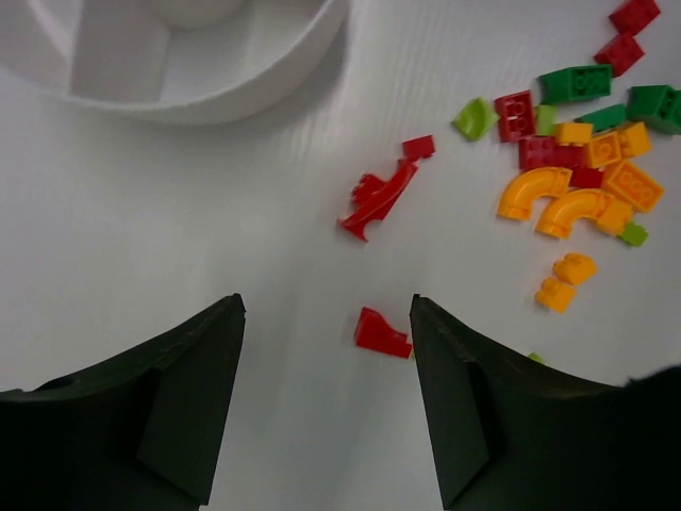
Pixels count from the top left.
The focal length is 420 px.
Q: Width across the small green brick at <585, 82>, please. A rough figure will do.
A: 2 cm
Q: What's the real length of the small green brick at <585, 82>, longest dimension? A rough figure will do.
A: 3 cm
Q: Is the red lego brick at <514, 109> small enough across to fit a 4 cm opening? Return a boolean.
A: true
